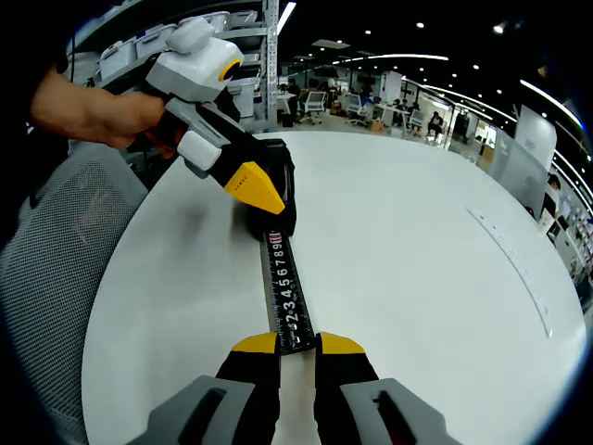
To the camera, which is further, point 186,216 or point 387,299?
point 186,216

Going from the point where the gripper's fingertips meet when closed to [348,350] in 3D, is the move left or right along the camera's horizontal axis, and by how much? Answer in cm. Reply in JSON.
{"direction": "right", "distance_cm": 2.0}

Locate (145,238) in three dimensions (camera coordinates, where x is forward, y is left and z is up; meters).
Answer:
(0.198, 0.201, -0.002)

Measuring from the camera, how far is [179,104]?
110 mm

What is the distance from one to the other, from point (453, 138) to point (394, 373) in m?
5.848

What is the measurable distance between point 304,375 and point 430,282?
142 millimetres

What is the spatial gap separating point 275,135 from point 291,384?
57.9 cm

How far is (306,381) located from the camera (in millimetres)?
102

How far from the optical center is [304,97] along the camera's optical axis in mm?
3634

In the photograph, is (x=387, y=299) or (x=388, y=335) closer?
(x=388, y=335)

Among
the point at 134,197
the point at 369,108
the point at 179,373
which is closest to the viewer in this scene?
the point at 179,373

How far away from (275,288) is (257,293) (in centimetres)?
2.5

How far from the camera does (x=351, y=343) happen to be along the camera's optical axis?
9.0cm

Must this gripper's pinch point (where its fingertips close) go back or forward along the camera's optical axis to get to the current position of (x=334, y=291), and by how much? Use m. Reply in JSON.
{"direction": "forward", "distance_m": 0.029}

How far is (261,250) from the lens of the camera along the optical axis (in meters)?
0.189

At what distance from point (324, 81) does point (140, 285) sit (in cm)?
592.5

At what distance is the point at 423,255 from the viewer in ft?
0.593

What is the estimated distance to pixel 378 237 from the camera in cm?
20.0

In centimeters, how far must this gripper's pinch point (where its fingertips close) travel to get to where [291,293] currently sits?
2.6

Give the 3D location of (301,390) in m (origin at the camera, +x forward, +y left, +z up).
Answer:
(0.097, -0.001, -0.098)

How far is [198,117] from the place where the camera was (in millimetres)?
131

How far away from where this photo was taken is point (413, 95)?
11.836 ft

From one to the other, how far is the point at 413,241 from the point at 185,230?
10.57 inches

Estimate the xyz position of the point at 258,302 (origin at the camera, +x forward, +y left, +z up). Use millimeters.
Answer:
(147, 32, -52)

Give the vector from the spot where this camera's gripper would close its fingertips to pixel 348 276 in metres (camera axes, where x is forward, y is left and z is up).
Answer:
(0.040, -0.039, 0.027)

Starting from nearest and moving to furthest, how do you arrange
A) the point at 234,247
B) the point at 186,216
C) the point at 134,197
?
1. the point at 234,247
2. the point at 186,216
3. the point at 134,197
